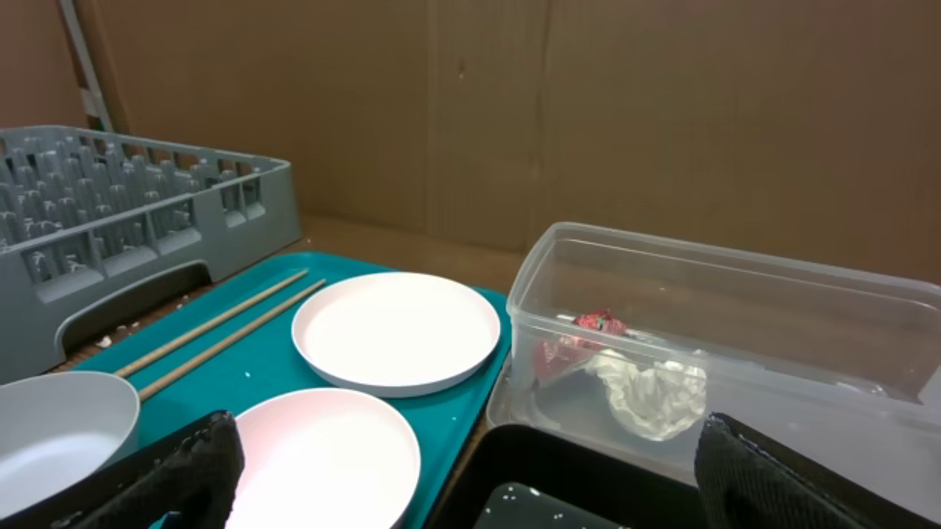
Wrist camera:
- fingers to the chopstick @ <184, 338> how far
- Distance from the claw tips to the chopstick @ <184, 338> is estimated at 40.8 cm.
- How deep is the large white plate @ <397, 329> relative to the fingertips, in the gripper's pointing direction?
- In the pointing direction, the distance still to close between the jaws and the large white plate @ <397, 329> is 30.9 cm.
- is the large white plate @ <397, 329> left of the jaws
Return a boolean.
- true
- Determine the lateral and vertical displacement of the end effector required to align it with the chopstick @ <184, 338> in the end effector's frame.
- To line the gripper up with the chopstick @ <184, 338> in its own frame, it should move 25.0 cm to the left and 16.3 cm down.
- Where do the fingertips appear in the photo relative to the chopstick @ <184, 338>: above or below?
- In the photo, the fingertips are below the chopstick @ <184, 338>.
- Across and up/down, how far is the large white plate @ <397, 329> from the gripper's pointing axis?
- The in-plane displacement from the gripper axis to the large white plate @ <397, 329> amounts to 6.6 cm to the left and 17.2 cm down.
